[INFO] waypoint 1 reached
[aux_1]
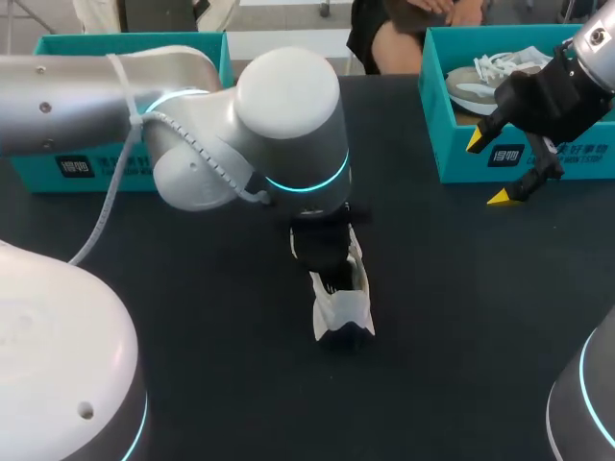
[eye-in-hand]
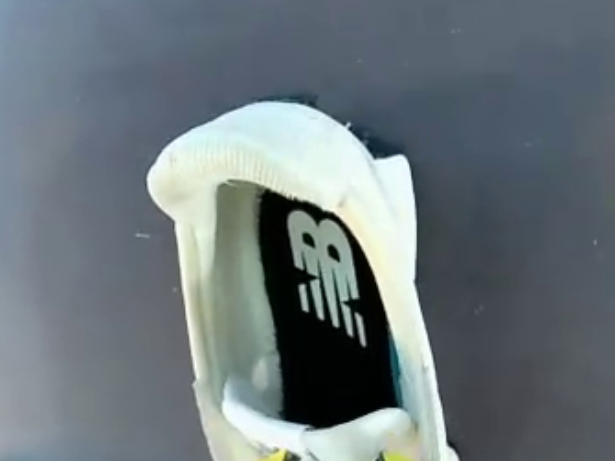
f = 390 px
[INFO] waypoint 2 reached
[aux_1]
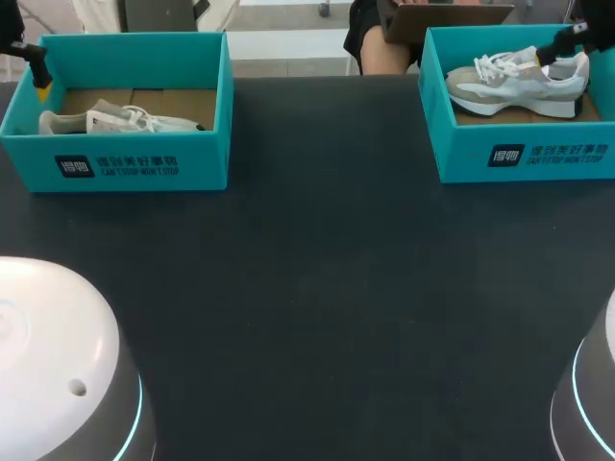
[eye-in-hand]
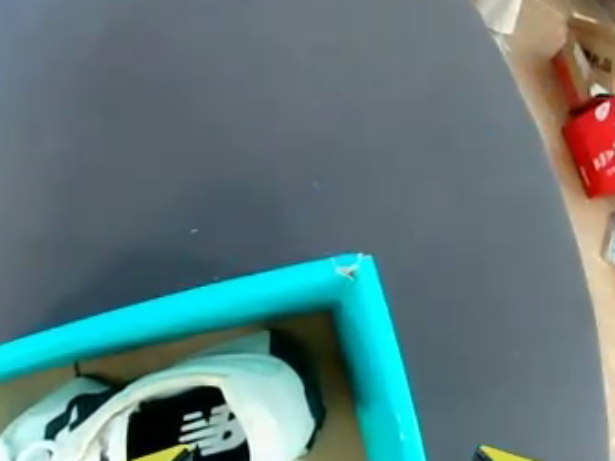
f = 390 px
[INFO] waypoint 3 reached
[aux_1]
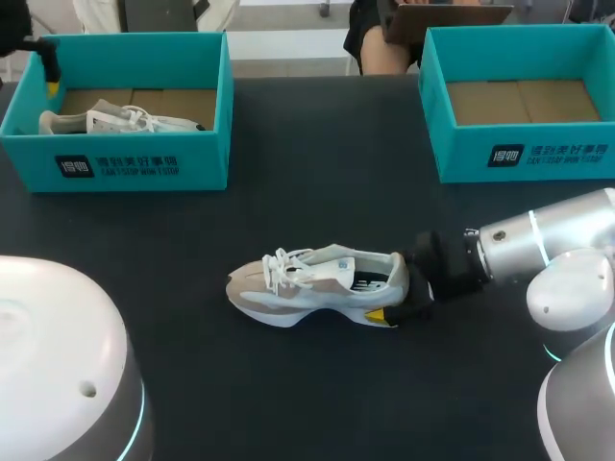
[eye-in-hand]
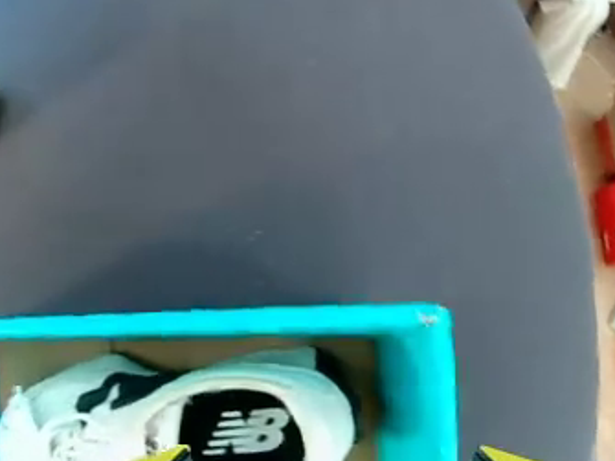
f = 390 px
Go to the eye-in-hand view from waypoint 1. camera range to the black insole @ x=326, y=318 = 0.164m
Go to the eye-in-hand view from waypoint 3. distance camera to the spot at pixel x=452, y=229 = 0.317m
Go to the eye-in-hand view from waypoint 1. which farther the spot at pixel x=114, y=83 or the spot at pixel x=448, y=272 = the spot at pixel x=114, y=83
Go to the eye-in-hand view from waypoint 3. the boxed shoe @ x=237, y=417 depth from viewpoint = 0.231m
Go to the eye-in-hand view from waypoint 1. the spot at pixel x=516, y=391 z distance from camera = 0.182m
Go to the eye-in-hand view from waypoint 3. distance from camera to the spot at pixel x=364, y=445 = 0.266m
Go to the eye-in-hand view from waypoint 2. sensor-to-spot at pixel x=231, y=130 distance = 0.313m
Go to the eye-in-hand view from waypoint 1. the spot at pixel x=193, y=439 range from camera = 0.226m
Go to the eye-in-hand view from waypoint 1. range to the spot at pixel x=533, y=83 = 0.175m
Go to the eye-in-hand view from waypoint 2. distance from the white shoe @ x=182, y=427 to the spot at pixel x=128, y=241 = 0.151m
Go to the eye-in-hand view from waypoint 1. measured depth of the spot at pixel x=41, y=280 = 0.249m
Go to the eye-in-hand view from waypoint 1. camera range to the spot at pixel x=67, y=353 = 0.247m
